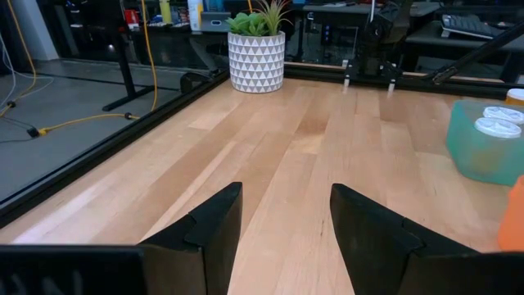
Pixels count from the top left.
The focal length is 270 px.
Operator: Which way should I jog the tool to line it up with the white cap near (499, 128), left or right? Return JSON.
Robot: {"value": "right"}
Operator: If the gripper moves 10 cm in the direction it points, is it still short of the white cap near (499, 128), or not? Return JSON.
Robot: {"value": true}
